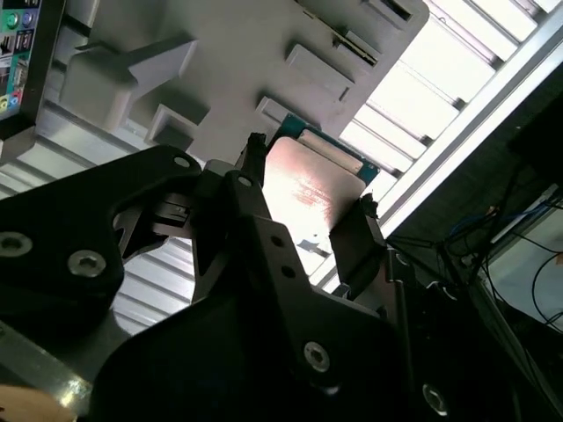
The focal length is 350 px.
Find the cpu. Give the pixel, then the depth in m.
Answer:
(307, 188), 0.144 m

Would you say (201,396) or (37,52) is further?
(37,52)

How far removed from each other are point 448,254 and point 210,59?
1.179 m

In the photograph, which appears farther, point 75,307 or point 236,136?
point 236,136

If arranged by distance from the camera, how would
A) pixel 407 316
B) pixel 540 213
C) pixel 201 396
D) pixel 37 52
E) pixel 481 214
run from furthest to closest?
1. pixel 481 214
2. pixel 540 213
3. pixel 37 52
4. pixel 407 316
5. pixel 201 396

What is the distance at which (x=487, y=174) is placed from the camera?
1.221m

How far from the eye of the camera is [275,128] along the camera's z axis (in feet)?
1.021

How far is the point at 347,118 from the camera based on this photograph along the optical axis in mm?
302

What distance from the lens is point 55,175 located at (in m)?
0.358

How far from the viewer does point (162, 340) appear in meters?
0.060

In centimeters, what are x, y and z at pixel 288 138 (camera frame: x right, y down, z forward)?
(0.3, -2.7, 13.3)

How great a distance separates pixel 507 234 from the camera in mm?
1197

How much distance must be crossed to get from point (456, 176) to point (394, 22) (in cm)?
113.2

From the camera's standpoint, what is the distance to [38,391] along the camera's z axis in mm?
54

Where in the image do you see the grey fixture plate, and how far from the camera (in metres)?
[220,53], 0.281 metres

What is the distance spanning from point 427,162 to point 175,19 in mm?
250

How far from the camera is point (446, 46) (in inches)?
10.80

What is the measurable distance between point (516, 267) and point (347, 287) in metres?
1.428

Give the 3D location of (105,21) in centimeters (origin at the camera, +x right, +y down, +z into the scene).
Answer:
(-13.8, -14.9, 27.3)
